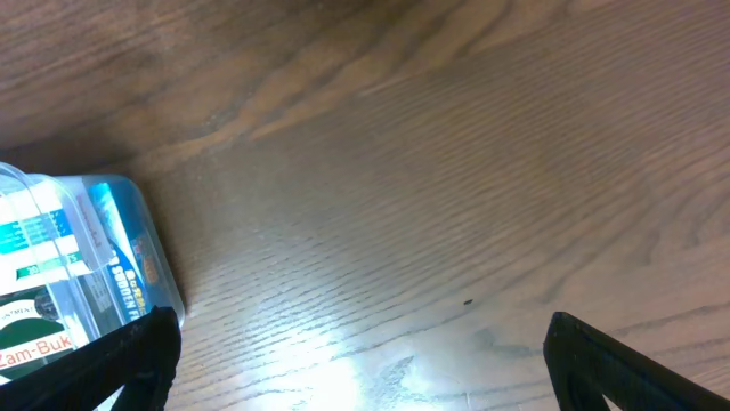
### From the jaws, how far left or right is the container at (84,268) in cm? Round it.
15 to the left

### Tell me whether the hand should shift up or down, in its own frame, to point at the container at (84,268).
down

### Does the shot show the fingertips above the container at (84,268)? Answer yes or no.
No.

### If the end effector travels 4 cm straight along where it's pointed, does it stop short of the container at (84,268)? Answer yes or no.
Yes.

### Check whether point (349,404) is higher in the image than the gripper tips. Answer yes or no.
No.

